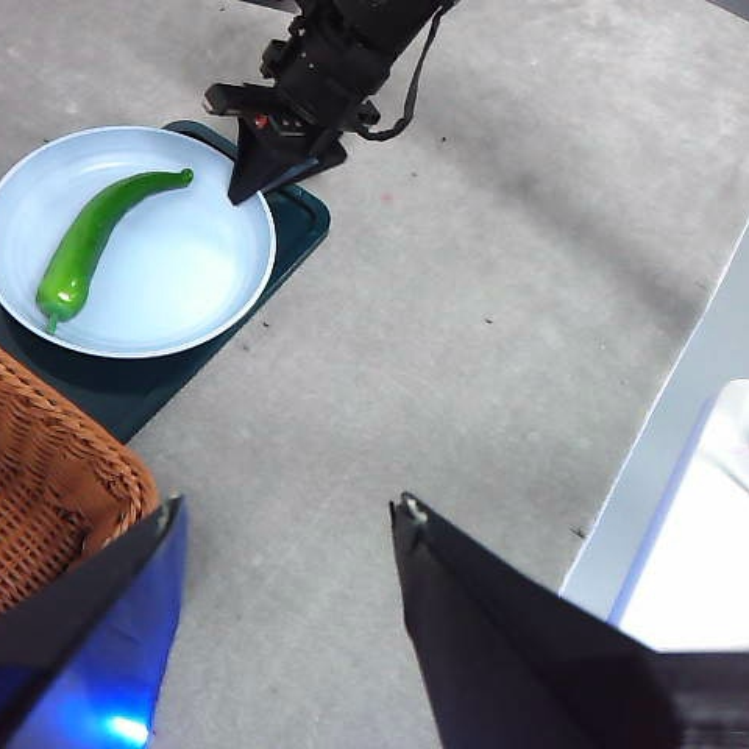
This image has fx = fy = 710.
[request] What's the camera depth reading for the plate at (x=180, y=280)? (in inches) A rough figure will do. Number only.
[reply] 20
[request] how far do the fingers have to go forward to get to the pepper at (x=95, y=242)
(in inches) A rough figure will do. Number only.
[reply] 15
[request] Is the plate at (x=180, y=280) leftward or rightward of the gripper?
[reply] left
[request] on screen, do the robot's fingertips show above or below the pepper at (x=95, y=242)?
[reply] below
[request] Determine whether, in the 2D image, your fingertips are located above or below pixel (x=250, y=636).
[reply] above
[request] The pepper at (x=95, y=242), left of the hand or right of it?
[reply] left
